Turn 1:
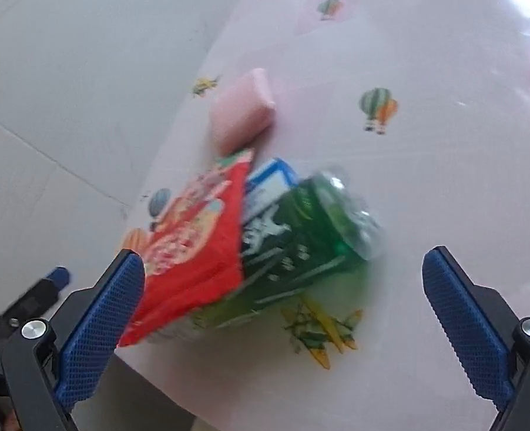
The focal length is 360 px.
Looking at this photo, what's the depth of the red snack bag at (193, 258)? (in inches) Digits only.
10
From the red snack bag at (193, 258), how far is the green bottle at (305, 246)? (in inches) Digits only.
3
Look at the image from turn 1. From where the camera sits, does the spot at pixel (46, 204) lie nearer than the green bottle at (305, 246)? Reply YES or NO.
NO
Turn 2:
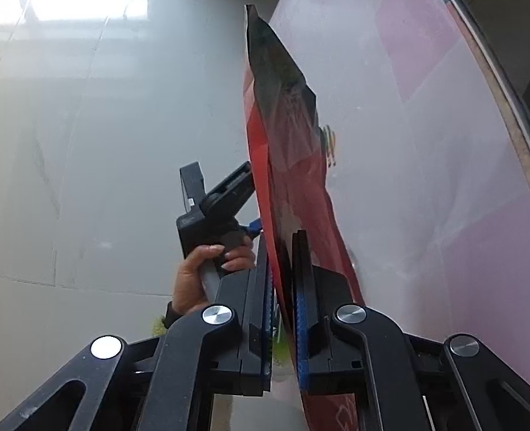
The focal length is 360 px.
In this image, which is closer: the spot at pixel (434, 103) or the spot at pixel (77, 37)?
spot at pixel (434, 103)
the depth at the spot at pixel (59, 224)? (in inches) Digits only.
26
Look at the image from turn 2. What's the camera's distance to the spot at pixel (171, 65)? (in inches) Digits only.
33
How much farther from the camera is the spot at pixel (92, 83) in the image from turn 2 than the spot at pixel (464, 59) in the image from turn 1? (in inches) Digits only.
21
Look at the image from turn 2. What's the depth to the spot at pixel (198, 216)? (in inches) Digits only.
17
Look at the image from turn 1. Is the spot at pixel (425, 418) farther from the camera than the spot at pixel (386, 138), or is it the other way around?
spot at pixel (386, 138)
